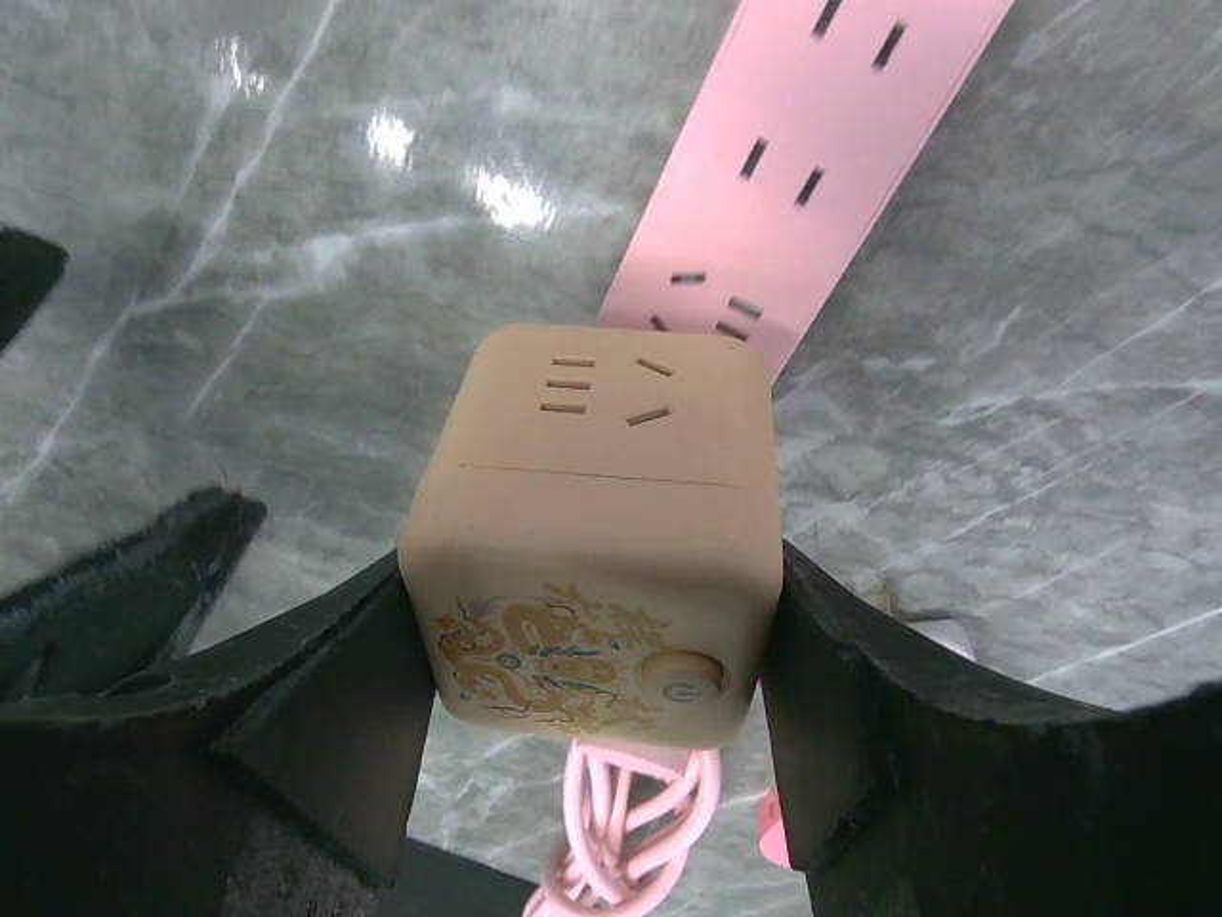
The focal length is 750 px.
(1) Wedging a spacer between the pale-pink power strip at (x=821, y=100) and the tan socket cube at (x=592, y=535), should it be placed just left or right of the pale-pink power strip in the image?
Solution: Left.
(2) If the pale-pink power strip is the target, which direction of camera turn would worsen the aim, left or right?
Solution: Left.
